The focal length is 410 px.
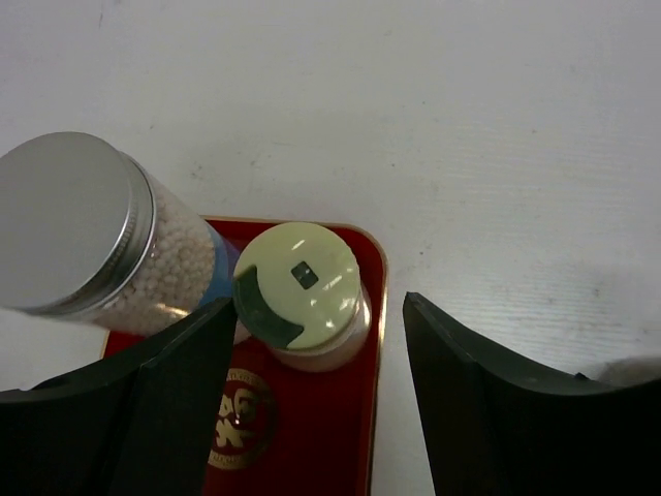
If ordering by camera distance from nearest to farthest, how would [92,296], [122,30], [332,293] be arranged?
[92,296]
[332,293]
[122,30]

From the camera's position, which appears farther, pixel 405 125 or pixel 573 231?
pixel 405 125

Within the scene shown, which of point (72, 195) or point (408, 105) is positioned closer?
point (72, 195)

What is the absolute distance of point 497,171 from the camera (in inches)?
10.51

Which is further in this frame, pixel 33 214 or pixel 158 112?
pixel 158 112

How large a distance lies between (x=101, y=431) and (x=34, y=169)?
0.322 ft

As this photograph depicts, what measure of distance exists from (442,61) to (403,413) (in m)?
0.246

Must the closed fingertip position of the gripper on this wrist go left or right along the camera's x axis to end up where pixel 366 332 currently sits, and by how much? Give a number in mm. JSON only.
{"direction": "right", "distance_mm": 24}

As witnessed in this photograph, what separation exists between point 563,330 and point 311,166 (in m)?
0.189

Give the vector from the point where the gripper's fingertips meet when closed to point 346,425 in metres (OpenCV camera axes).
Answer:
(0.013, 0.079, 0.080)

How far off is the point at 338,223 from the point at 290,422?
125 mm

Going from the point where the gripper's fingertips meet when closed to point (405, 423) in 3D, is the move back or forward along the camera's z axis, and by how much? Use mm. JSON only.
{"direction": "forward", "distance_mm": 79}

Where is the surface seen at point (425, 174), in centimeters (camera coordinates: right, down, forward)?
(6.2, -5.2, 27.3)

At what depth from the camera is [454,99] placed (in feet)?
0.943

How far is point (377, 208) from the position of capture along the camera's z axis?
0.270 meters

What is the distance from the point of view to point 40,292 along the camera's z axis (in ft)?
0.369

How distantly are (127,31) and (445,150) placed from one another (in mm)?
293

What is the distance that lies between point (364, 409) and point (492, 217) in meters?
0.142

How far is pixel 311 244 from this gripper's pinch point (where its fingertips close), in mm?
22

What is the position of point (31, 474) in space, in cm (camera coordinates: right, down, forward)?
(-4.1, 3.0, 5.5)

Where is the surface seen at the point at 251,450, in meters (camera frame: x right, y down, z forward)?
(-0.047, 0.114, 0.232)

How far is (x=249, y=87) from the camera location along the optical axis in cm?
31.4

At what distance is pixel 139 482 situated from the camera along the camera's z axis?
78 millimetres

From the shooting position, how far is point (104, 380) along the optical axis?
0.074m

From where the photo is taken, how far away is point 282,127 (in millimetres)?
299

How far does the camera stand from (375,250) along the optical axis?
24.3cm

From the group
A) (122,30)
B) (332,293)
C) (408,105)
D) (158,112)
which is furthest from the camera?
(122,30)
